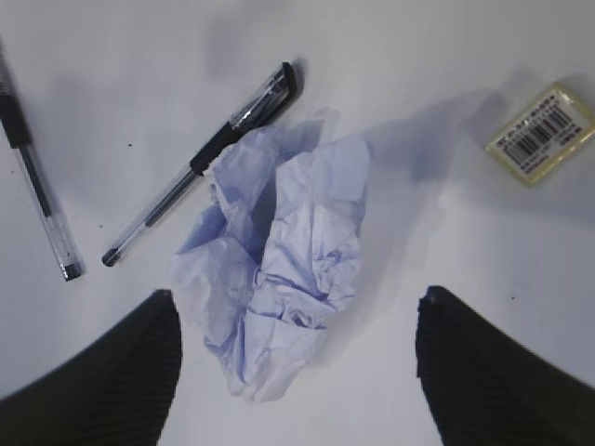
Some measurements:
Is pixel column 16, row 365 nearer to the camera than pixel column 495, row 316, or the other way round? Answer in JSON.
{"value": "pixel column 495, row 316"}
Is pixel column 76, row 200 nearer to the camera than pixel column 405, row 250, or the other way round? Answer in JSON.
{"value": "pixel column 405, row 250"}
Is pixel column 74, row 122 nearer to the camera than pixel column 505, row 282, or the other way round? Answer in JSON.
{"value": "pixel column 505, row 282"}
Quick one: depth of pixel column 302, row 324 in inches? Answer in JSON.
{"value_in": 6.9}
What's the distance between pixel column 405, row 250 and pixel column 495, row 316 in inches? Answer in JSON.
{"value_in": 1.7}
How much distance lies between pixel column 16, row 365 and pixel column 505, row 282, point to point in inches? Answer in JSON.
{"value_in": 12.6}
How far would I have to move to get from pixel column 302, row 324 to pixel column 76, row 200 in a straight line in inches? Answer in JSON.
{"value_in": 6.6}
